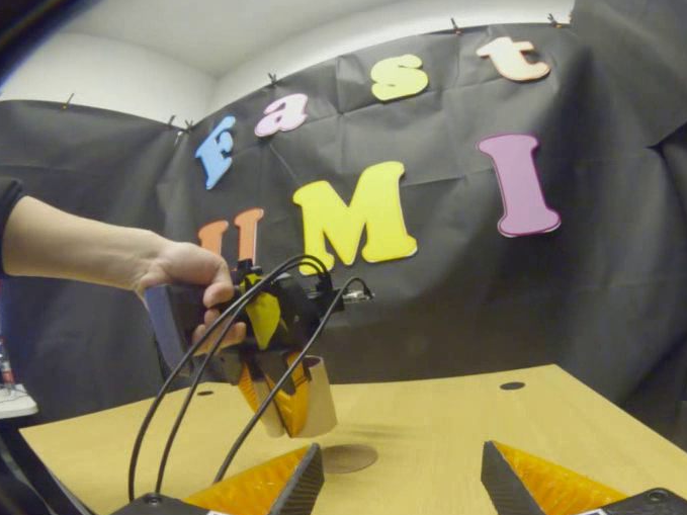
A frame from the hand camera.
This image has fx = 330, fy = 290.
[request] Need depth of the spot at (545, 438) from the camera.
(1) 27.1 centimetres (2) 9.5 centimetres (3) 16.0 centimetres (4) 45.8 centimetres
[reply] 1
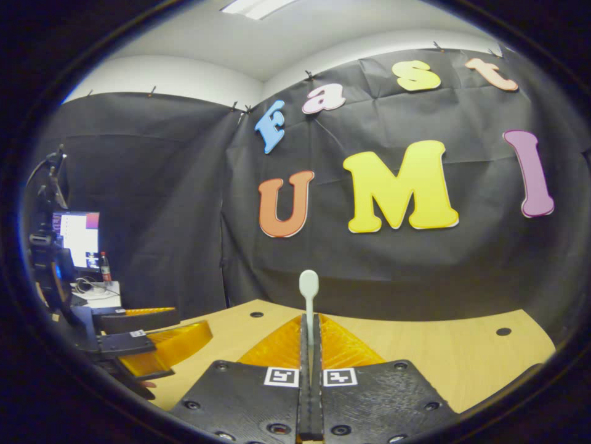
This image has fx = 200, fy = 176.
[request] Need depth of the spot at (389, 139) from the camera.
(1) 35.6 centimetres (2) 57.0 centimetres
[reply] 2
